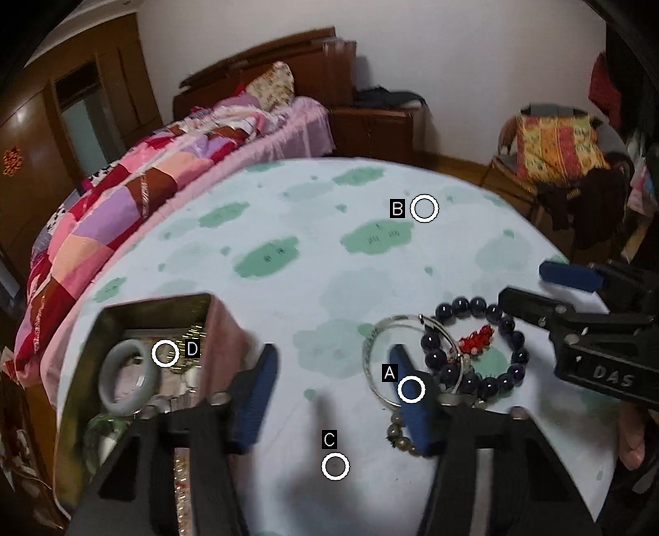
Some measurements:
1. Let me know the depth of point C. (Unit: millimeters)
117 mm
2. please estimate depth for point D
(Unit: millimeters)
177 mm
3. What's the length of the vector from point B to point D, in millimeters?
286 mm
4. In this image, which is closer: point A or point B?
point A
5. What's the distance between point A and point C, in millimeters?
78 mm
